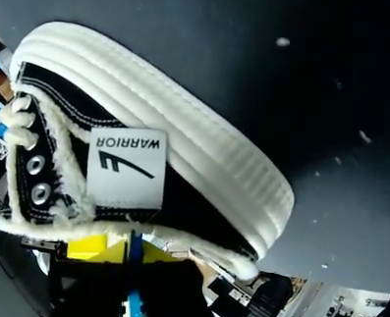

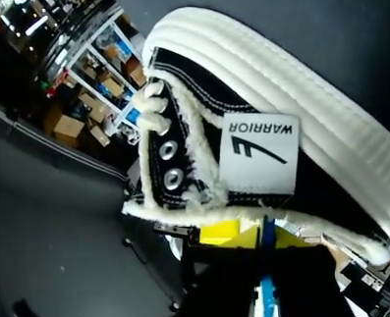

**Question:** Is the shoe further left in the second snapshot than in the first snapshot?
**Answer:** No

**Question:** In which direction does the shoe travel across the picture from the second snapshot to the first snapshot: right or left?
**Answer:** Left

